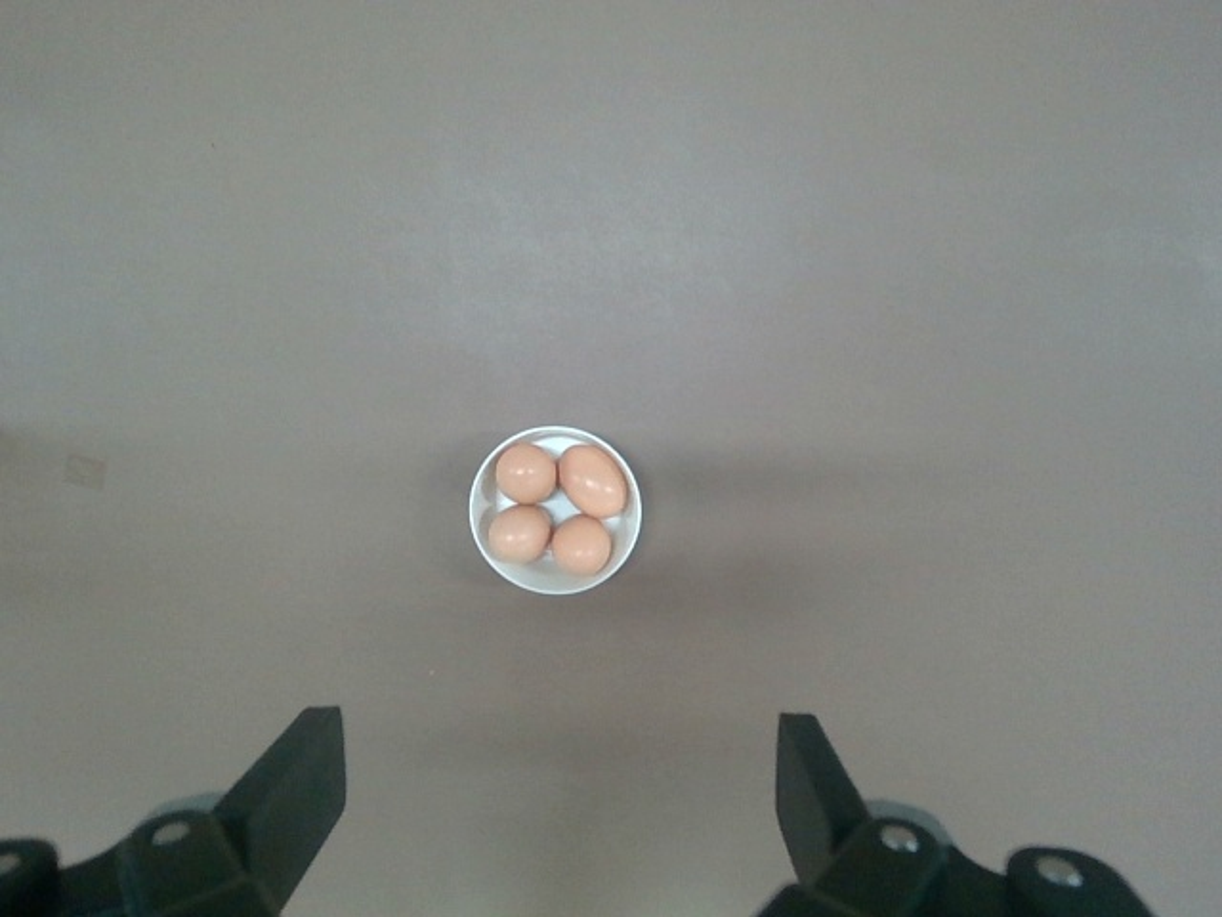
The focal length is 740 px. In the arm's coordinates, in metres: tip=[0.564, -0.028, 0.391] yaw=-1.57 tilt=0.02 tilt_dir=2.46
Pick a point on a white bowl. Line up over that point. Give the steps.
White bowl: at (541, 577)
Where the gripper would land: (600, 483)
Error right in the image: about -0.043 m
Error up in the image: about -0.069 m
Image right, in the arm's axes = (cos(yaw), sin(yaw)) = (cos(-1.57), sin(-1.57)) = (0.001, -1.000)
Image up, in the arm's axes = (-sin(yaw), cos(yaw)) = (1.000, 0.001)
Move = error right * image right + error up * image up = -0.043 * (0.001, -1.000) + (-0.069) * (1.000, 0.001) = (-0.069, 0.043) m
Target = tip + move = (0.564, -0.028) + (-0.069, 0.043) = (0.495, 0.015) m
Distance to move = sqrt((-0.069)^2 + 0.043^2) = 0.081 m
Lined up before moving (within 0.02 m)? 0.081 >= 0.02, so no
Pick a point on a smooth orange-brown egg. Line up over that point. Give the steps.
Smooth orange-brown egg: at (583, 539)
Where the gripper would land: (600, 483)
Error right in the image: about -0.012 m
Error up in the image: about -0.040 m
Image right, in the arm's axes = (cos(yaw), sin(yaw)) = (cos(-1.57), sin(-1.57)) = (0.001, -1.000)
Image up, in the arm's axes = (-sin(yaw), cos(yaw)) = (1.000, 0.001)
Move = error right * image right + error up * image up = -0.012 * (0.001, -1.000) + (-0.040) * (1.000, 0.001) = (-0.040, 0.012) m
Target = tip + move = (0.564, -0.028) + (-0.040, 0.012) = (0.524, -0.016) m
Distance to move = sqrt((-0.040)^2 + 0.012^2) = 0.042 m
Lined up before moving (within 0.02 m)? 0.042 >= 0.02, so no
